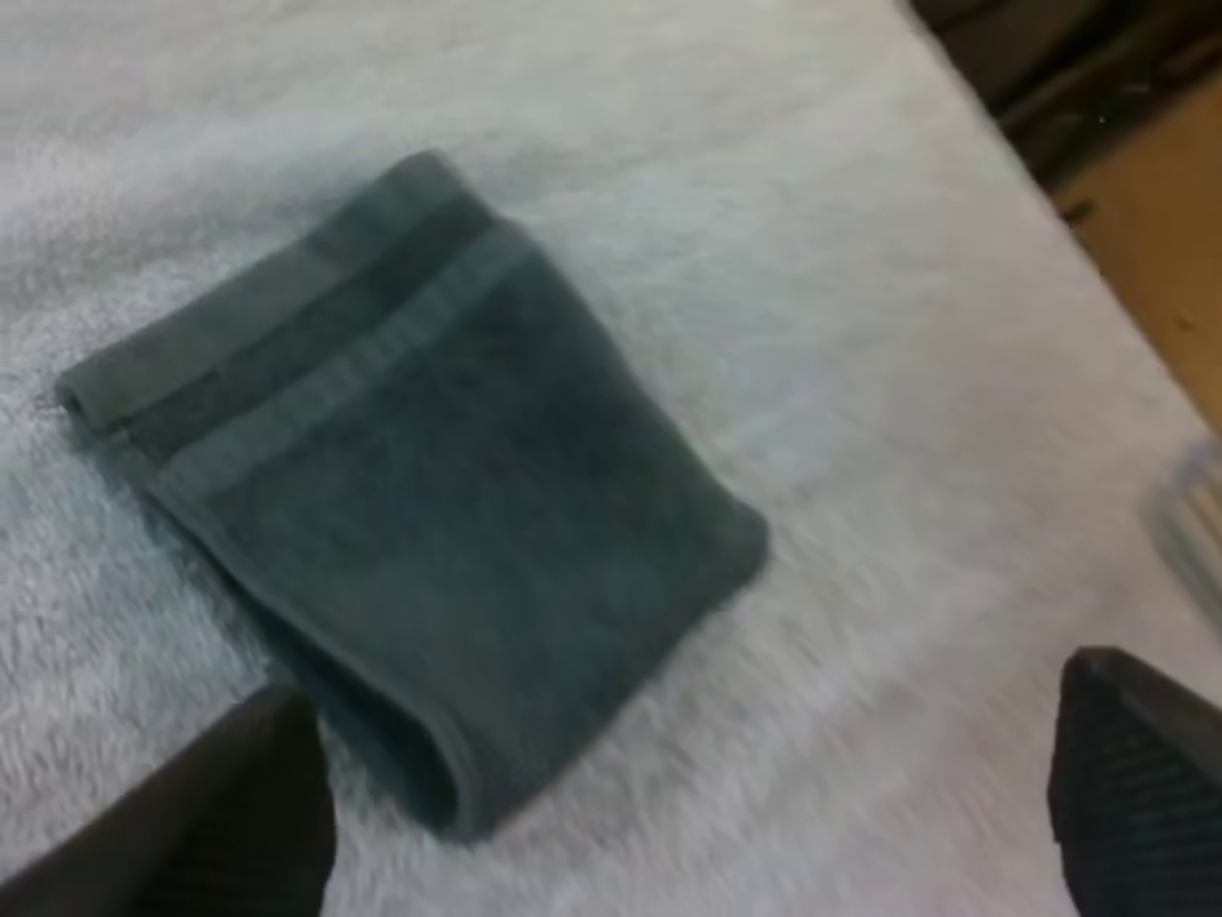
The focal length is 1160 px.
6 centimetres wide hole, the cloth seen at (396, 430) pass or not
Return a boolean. false
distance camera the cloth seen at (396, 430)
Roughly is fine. Close to 32 centimetres.
